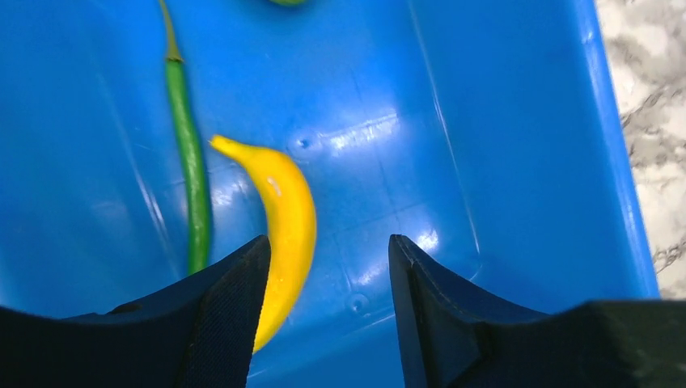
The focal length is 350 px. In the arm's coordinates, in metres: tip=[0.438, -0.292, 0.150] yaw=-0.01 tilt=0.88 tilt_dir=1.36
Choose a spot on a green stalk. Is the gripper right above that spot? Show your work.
Green stalk: at (187, 132)
Where the gripper would land: (302, 223)
Gap right in the picture ~ -0.077 m
Gap up in the picture ~ 0.062 m
Picture right, in the arm's axes = (cos(yaw), sin(yaw)) = (cos(-0.01), sin(-0.01)) = (1.000, -0.010)
Picture up, in the arm's axes = (-sin(yaw), cos(yaw)) = (0.010, 1.000)
Move = gap right * picture right + gap up * picture up = -0.077 * (1.000, -0.010) + 0.062 * (0.010, 1.000) = (-0.076, 0.063) m
New position = tip + move = (0.438, -0.292) + (-0.076, 0.063) = (0.362, -0.229) m
Distance to move = sqrt((-0.076)**2 + 0.063**2) = 0.099 m
Lined up (within 0.02 m)? 0.099 >= 0.02, so no
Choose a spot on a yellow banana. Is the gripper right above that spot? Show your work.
Yellow banana: at (279, 182)
Where the gripper would land: (302, 223)
Gap right in the picture ~ -0.015 m
Gap up in the picture ~ 0.028 m
Picture right, in the arm's axes = (cos(yaw), sin(yaw)) = (cos(-0.01), sin(-0.01)) = (1.000, -0.010)
Picture up, in the arm's axes = (-sin(yaw), cos(yaw)) = (0.010, 1.000)
Move = gap right * picture right + gap up * picture up = -0.015 * (1.000, -0.010) + 0.028 * (0.010, 1.000) = (-0.015, 0.028) m
New position = tip + move = (0.438, -0.292) + (-0.015, 0.028) = (0.423, -0.264) m
Distance to move = sqrt((-0.015)**2 + 0.028**2) = 0.032 m
Lined up (within 0.02 m)? 0.032 >= 0.02, so no
